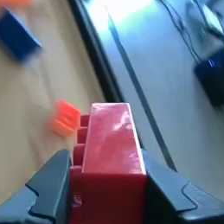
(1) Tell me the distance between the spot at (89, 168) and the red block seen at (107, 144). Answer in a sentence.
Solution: They're about 17 mm apart.
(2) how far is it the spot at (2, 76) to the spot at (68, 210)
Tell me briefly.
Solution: Estimated: 275 mm.
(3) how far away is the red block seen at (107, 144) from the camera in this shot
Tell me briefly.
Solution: Roughly 100 mm from the viewpoint.
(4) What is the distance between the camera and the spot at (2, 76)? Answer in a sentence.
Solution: The depth is 323 mm.
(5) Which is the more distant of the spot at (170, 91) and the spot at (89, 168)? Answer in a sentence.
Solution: The spot at (170, 91) is the farther one.
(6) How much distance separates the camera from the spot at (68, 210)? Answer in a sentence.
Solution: The depth is 85 mm.
